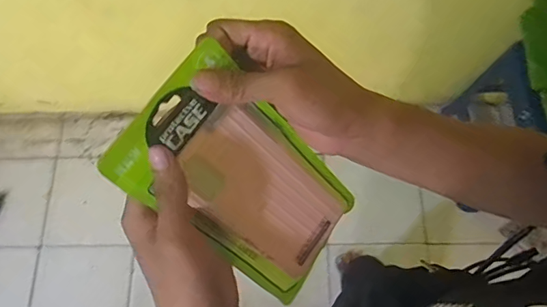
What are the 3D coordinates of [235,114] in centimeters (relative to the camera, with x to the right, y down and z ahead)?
(-2.6, -2.7, 34.2)

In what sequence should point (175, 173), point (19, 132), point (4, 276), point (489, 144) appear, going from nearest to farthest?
1. point (175, 173)
2. point (489, 144)
3. point (4, 276)
4. point (19, 132)

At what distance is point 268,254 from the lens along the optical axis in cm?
39.2

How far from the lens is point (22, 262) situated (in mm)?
1505

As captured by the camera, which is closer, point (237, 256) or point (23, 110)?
point (237, 256)

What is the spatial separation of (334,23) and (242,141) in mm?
1033

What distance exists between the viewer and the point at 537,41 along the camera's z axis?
1.141m

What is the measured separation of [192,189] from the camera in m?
0.338

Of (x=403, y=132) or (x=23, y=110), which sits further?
(x=23, y=110)

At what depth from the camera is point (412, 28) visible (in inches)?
52.50

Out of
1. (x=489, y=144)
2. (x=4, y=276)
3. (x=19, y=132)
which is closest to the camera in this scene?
(x=489, y=144)

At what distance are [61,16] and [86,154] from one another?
53.4 centimetres

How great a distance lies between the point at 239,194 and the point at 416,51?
1.169 meters

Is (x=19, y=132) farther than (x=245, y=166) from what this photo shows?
Yes

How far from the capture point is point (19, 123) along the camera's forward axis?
170.3 centimetres

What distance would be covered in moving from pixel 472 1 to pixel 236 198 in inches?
43.97

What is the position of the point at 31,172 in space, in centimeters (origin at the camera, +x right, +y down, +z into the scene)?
(-81.3, 6.5, 163.5)

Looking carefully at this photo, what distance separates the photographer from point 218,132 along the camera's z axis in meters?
0.337

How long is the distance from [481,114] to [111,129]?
129.7cm

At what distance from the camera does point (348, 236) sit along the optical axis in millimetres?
1520

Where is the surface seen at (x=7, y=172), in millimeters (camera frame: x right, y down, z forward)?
(-893, 65, 1633)

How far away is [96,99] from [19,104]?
0.292 meters

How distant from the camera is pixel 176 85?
0.321 m
